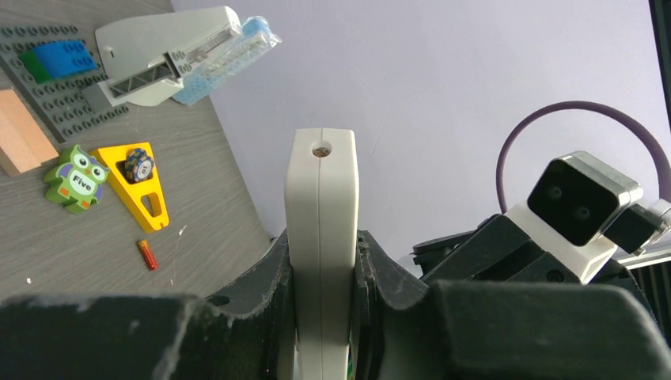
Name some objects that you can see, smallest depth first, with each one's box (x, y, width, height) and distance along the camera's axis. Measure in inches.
1. white plastic toy part: [285, 129, 74, 251], 3.5 in
2. wooden block: [0, 112, 41, 65], 12.9 in
3. wooden block: [0, 89, 59, 75], 13.8 in
4. green toy brick: [18, 51, 35, 33], 14.3 in
5. blue toy brick: [32, 40, 65, 38], 14.6 in
6. green owl toy: [43, 145, 66, 69], 14.7 in
7. gray lego baseplate: [0, 25, 129, 117], 15.3 in
8. yellow plastic tool: [90, 142, 79, 91], 17.7 in
9. orange battery: [137, 240, 21, 31], 17.8 in
10. white plastic toy part: [95, 6, 146, 100], 19.1 in
11. clear plastic package: [172, 17, 109, 88], 23.3 in

